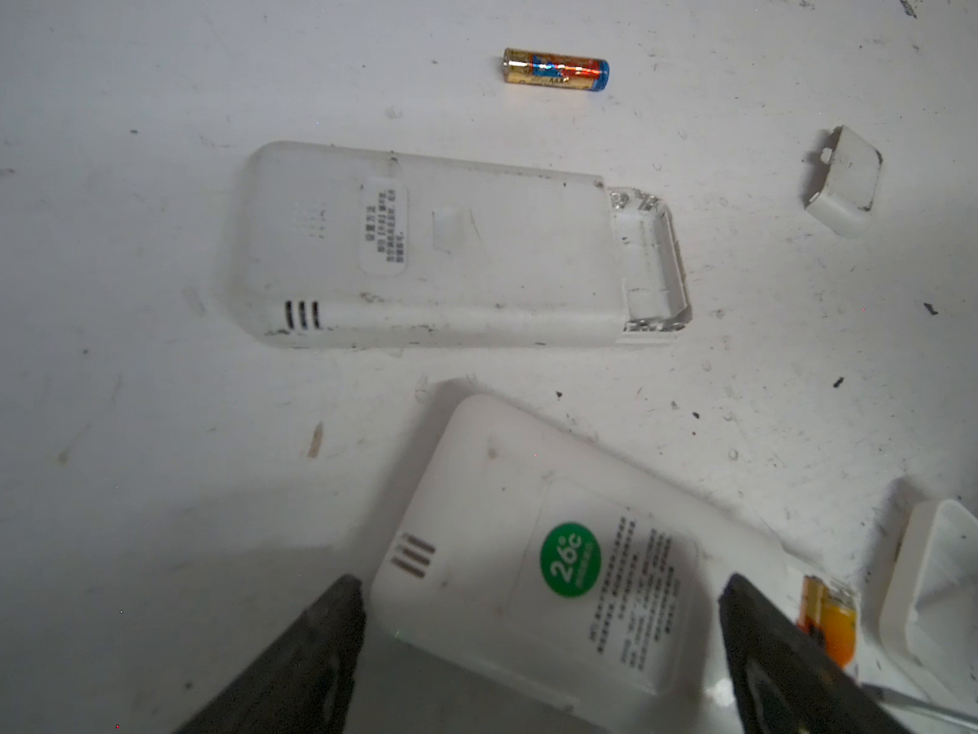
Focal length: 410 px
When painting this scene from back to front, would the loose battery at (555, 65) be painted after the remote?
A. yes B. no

B

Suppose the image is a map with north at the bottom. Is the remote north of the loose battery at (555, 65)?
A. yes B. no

A

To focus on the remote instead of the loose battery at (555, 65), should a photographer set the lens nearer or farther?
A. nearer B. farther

A

